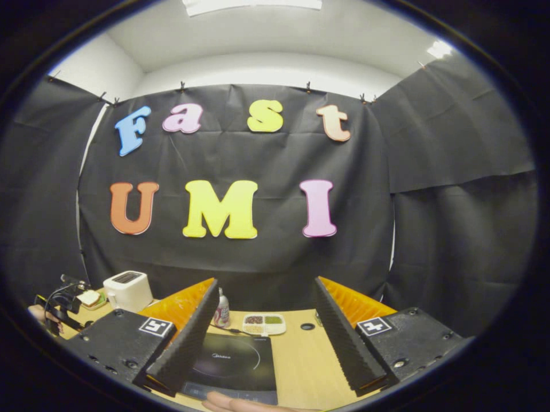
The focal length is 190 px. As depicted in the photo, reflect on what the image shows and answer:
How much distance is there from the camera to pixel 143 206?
765mm

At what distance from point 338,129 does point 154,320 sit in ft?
3.635

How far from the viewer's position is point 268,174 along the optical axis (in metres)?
0.873

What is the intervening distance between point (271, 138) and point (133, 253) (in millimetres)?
1006

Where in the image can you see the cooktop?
[233, 361]

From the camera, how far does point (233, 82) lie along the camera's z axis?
37.79 inches

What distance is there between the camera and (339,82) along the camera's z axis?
1.014 metres

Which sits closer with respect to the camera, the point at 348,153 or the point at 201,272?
the point at 201,272

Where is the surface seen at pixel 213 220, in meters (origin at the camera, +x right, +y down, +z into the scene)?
(-0.285, 0.074, 0.828)

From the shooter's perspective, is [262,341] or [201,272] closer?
[262,341]

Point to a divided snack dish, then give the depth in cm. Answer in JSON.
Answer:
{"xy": [264, 324], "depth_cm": 55.7}

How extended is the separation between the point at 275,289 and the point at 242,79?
1.474m

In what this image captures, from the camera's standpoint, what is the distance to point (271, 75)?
996mm

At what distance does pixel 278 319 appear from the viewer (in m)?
0.592

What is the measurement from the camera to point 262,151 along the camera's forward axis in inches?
34.81

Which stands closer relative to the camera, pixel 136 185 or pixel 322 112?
pixel 136 185

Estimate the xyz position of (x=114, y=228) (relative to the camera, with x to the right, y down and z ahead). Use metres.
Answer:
(-0.884, 0.133, 0.720)

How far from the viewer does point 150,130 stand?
81.4 centimetres

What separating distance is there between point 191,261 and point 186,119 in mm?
877
